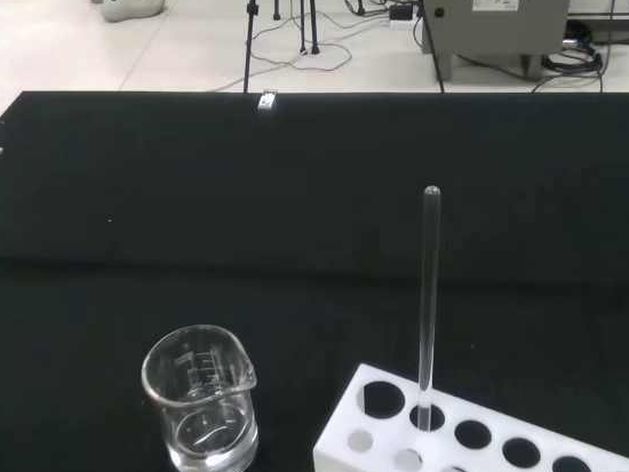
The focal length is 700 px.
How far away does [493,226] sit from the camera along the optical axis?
69.1cm

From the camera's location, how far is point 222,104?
90.8 centimetres

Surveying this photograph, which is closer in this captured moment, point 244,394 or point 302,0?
point 244,394

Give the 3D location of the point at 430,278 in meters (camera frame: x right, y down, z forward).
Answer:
(0.061, 0.022, 0.367)

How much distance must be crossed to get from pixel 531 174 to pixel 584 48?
196.9 cm

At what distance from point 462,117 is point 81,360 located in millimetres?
519

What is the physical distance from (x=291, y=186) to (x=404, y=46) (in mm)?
2032

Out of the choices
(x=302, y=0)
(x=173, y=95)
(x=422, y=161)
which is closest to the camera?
(x=422, y=161)

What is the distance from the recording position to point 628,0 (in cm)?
248.9

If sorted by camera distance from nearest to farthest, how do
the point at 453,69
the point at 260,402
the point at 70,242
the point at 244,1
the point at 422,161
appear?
the point at 260,402, the point at 70,242, the point at 422,161, the point at 453,69, the point at 244,1

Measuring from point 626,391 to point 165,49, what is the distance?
246.8 centimetres

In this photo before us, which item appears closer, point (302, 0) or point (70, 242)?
point (70, 242)

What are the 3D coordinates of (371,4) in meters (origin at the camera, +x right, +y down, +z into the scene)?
(0.238, -0.980, 2.952)

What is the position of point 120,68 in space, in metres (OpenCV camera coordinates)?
(-0.723, -0.629, 2.615)

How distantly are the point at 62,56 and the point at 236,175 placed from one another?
87.01 inches

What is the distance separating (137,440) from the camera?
1.744ft

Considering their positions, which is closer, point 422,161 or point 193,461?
point 193,461

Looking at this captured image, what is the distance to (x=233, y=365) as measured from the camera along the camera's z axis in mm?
485

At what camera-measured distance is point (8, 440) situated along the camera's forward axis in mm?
538

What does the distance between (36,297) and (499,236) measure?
0.444m

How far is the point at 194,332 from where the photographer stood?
486 mm

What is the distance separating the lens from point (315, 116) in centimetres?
87.3

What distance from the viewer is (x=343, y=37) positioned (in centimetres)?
273.6
